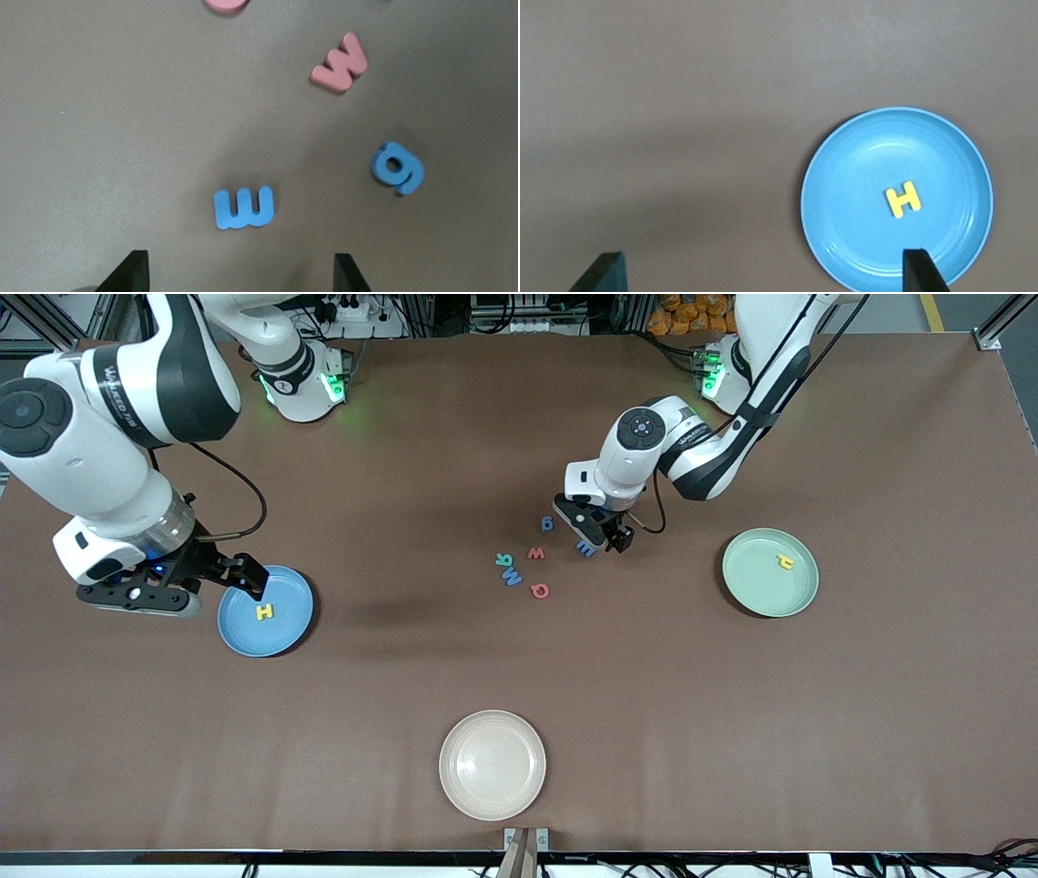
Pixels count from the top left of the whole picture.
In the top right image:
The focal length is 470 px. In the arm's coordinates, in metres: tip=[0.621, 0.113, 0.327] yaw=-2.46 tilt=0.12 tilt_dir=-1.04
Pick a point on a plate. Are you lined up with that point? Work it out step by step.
Plate: at (850, 212)
Where the gripper would land: (777, 144)
Offset right in the image ≈ 0.075 m
Offset up in the image ≈ -0.073 m
Image right, in the arm's axes = (cos(yaw), sin(yaw)) = (cos(-2.46), sin(-2.46)) = (-0.777, -0.630)
Image up, in the arm's axes = (-sin(yaw), cos(yaw)) = (0.630, -0.777)
Move = offset right * image right + offset up * image up = 0.075 * (-0.777, -0.630) + (-0.073) * (0.630, -0.777) = (-0.104, 0.009) m
Target = tip + move = (0.621, 0.113) + (-0.104, 0.009) = (0.517, 0.122) m
Distance to move = sqrt((-0.104)^2 + 0.009^2) = 0.104 m
Lined up (within 0.02 m)? 0.104 >= 0.02, so no
